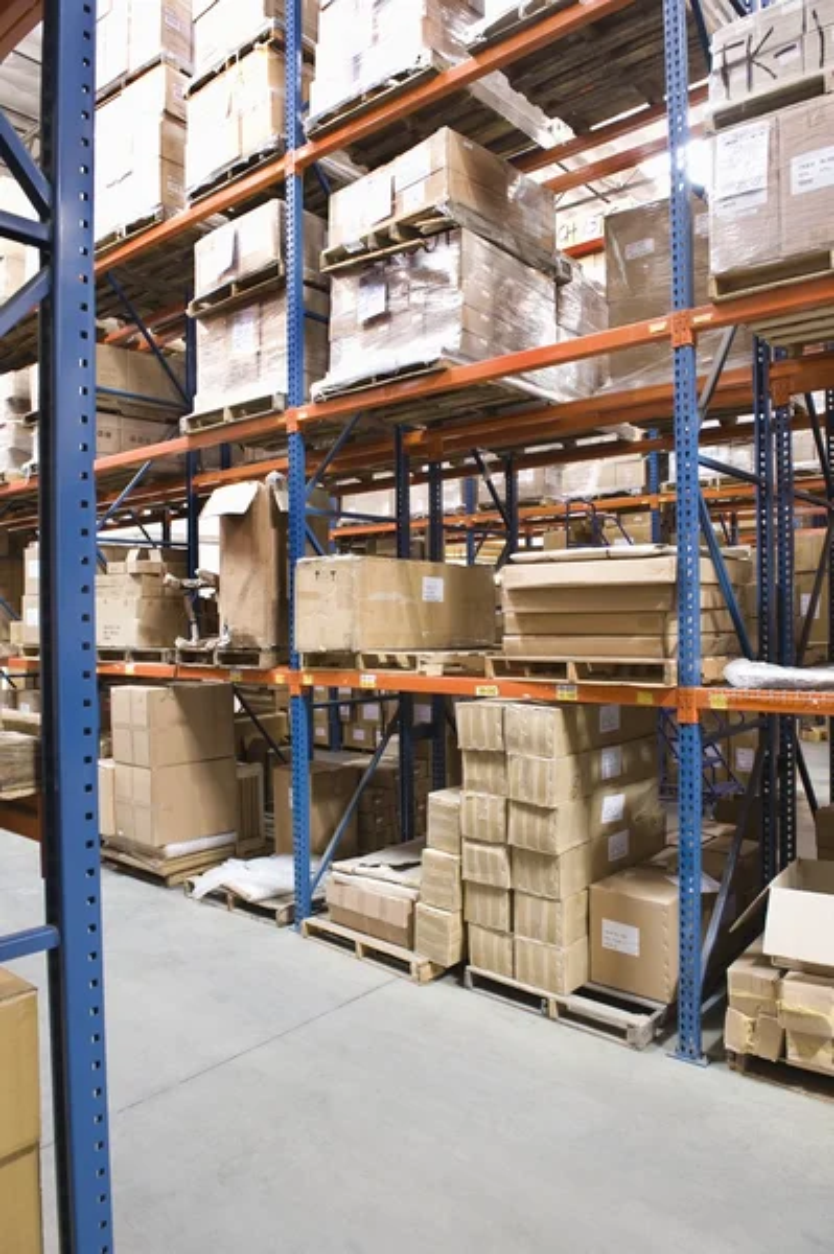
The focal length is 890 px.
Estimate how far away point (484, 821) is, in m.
4.609
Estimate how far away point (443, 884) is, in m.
4.824
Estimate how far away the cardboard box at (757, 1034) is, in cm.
374.2
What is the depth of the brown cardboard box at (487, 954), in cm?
464.8
